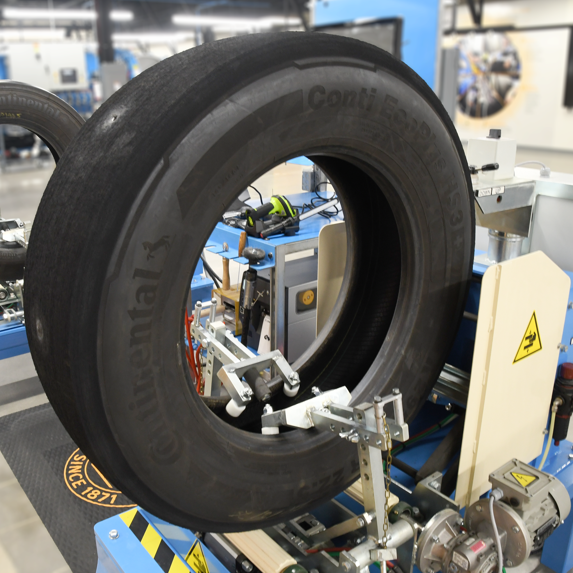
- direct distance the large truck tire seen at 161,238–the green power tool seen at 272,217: 180 centimeters
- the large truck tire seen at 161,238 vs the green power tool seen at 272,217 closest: the large truck tire
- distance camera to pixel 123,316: 117 centimeters
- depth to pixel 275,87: 121 centimeters
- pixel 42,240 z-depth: 124 centimeters
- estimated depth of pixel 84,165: 120 centimeters
